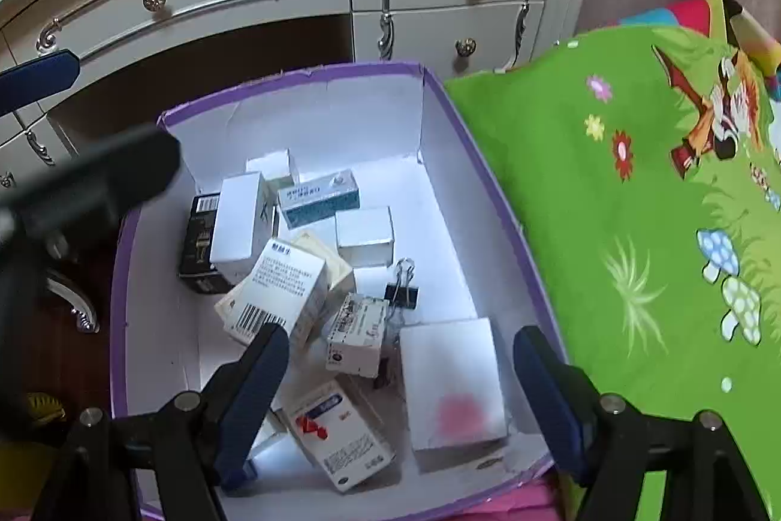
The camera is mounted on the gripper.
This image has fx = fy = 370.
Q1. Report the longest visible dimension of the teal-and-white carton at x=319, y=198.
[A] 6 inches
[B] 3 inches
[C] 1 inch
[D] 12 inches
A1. [B] 3 inches

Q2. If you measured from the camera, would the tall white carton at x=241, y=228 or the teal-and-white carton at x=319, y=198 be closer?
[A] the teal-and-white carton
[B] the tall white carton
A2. [B] the tall white carton

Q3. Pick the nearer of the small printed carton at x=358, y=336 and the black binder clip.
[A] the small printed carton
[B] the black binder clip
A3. [A] the small printed carton

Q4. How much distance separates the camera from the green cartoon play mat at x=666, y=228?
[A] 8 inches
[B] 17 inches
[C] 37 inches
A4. [A] 8 inches

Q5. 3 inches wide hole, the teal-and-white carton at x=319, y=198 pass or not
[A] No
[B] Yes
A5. [B] Yes

